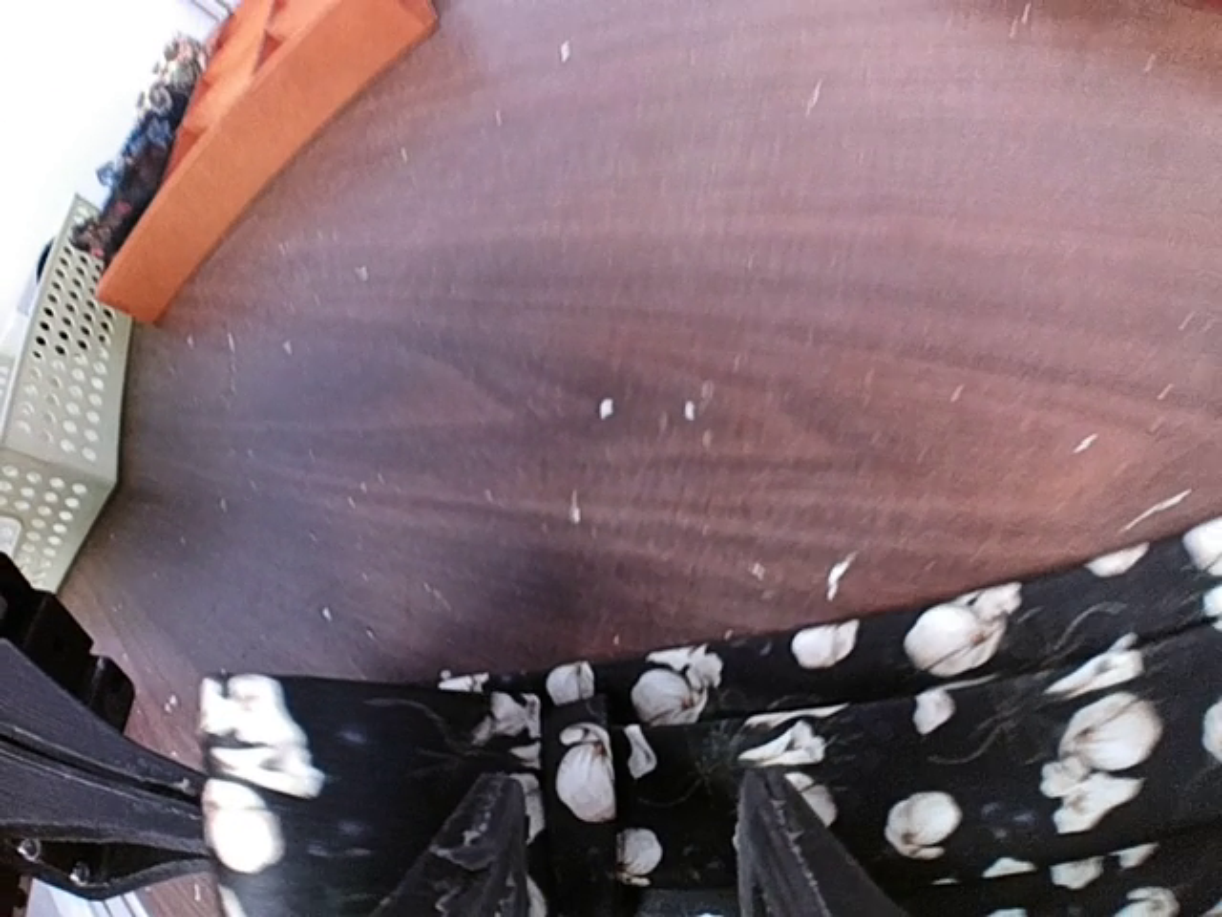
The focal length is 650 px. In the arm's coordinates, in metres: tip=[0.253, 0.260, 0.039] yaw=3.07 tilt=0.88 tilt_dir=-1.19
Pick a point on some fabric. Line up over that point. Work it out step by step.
Fabric: pixel (134, 176)
Where the gripper would land: (685, 783)
Gap right in the image: about -0.300 m
Gap up in the image: about 0.278 m
Image right, in the arm's axes = (cos(yaw), sin(yaw)) = (cos(3.07), sin(3.07)) = (-0.997, 0.072)
Image up, in the arm's axes = (-sin(yaw), cos(yaw)) = (-0.072, -0.997)
Move = gap right * image right + gap up * image up = -0.300 * (-0.997, 0.072) + 0.278 * (-0.072, -0.997) = (0.279, -0.299) m
Target = tip + move = (0.253, 0.260) + (0.279, -0.299) = (0.532, -0.039) m
Distance to move = sqrt(0.279^2 + (-0.299)^2) = 0.409 m
Lined up before moving (within 0.02 m)? 0.409 >= 0.02, so no
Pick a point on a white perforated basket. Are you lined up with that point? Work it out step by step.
White perforated basket: pixel (65, 342)
Where the gripper would land: (685, 783)
Gap right in the image: about -0.390 m
Gap up in the image: about 0.202 m
Image right, in the arm's axes = (cos(yaw), sin(yaw)) = (cos(3.07), sin(3.07)) = (-0.997, 0.072)
Image up, in the arm's axes = (-sin(yaw), cos(yaw)) = (-0.072, -0.997)
Move = gap right * image right + gap up * image up = -0.390 * (-0.997, 0.072) + 0.202 * (-0.072, -0.997) = (0.374, -0.229) m
Target = tip + move = (0.253, 0.260) + (0.374, -0.229) = (0.627, 0.031) m
Distance to move = sqrt(0.374^2 + (-0.229)^2) = 0.439 m
Lined up (within 0.02 m)? 0.439 >= 0.02, so no
